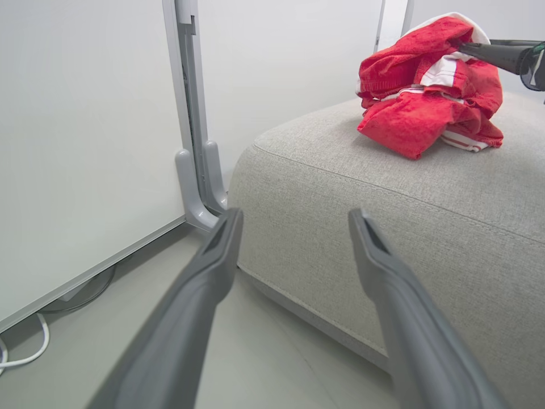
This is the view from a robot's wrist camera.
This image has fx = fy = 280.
<question>Tell me if the grey metal post at [191, 113] is farther away than the grey seat at [481, 199].</question>
<answer>Yes.</answer>
<question>Tell me if pixel [395, 133] is farther away than pixel [251, 237].</question>
<answer>No.</answer>
<question>Tell me if pixel [528, 162] is farther away than pixel [28, 296].</question>
<answer>No.</answer>
<question>Tell me if pixel [407, 141] is farther away than pixel [115, 256].</question>
<answer>No.</answer>
<question>In this picture, how far from the camera is pixel [55, 233]? Report lengths in centimeters. Digits only.</question>
<answer>49.0</answer>
<question>Length of the straight line joining the grey metal post at [191, 113] and the grey seat at [481, 199]? Report lengths in centimeters. Digits only.</question>
<answer>58.0</answer>
